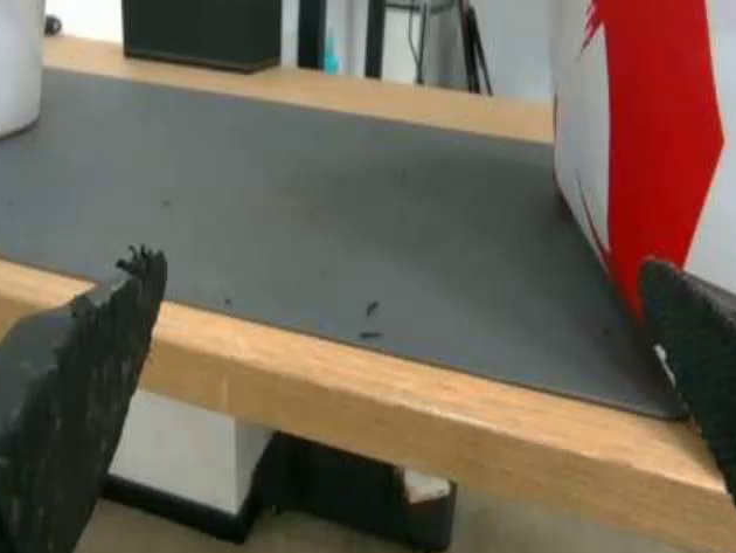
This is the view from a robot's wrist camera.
Distance between the surface at column 647, row 61 and the surface at column 178, row 492 please
=> Approximately 121.6 cm
Distance between the surface at column 462, row 405 and the surface at column 292, row 532 please
=> Approximately 107.7 cm
Distance between the surface at column 29, row 109 and the surface at column 133, row 465 please
=> Approximately 91.9 cm
depth check: the surface at column 647, row 61 vs the surface at column 292, row 532, which is farther
=> The surface at column 292, row 532
Could you check which is nearer to the camera, the surface at column 29, row 109 or the surface at column 178, row 492?
=> The surface at column 29, row 109
Which is further off, the surface at column 133, row 465 or the surface at column 462, row 405?
=> The surface at column 133, row 465
